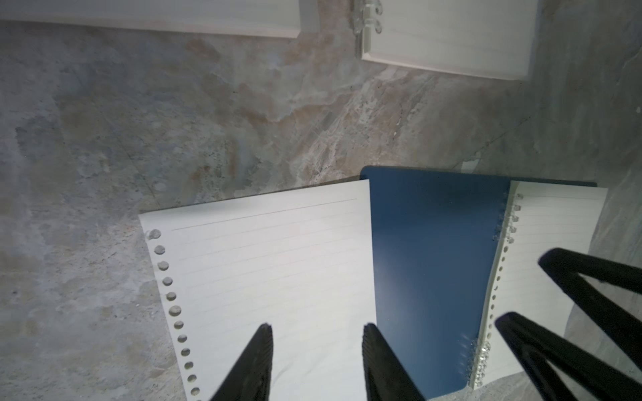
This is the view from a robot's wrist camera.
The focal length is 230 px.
Of the lined page @ column 268, row 258 and the notebook @ column 458, row 36, the object located closer to the end-effector's fingertips is the lined page.
For the spiral binding @ column 507, row 229 to line up with the gripper, a person would need to move it in this view to the left.
Vertical direction in the photo, the notebook @ column 458, row 36 to the spiral binding @ column 507, row 229: down.
